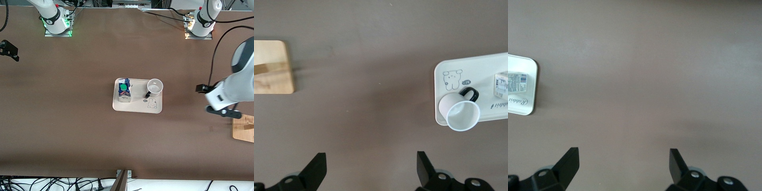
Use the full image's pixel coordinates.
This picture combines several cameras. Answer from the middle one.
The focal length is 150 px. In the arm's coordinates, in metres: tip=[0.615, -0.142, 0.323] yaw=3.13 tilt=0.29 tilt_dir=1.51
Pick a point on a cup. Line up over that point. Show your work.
Cup: at (460, 113)
Going straight down, the gripper lands at: (380, 77)
Offset right in the image ≈ 0.264 m
Offset up in the image ≈ -0.122 m
Image right, in the arm's axes = (cos(yaw), sin(yaw)) = (cos(3.13), sin(3.13)) = (-1.000, 0.012)
Image up, in the arm's axes = (-sin(yaw), cos(yaw)) = (-0.012, -1.000)
Move = offset right × image right + offset up × image up = 0.264 × (-1.000, 0.012) + (-0.122) × (-0.012, -1.000) = (-0.263, 0.125) m
Goal = tip + move = (0.615, -0.142) + (-0.263, 0.125) = (0.352, -0.017) m
Distance to move = √((-0.263)² + 0.125²) = 0.291 m
Already lined up (within 0.02 m)? 0.291 ≥ 0.02, so no
